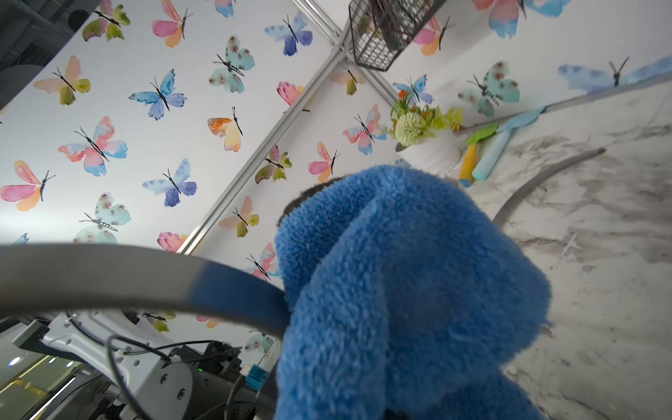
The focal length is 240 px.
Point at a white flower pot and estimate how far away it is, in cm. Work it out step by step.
Position in the image: (435, 155)
Edge pixels: (408, 162), (459, 148)
Apparent size = √((459 − 408)² + (162 − 148)²) = 53 px
True size ≈ 11.7 cm
Distance from the camera = focal length × true size / apparent size = 240 × 11.7 / 53 = 53.0 cm
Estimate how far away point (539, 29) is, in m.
0.378
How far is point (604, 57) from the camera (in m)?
0.349
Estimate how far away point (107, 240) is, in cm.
66.5
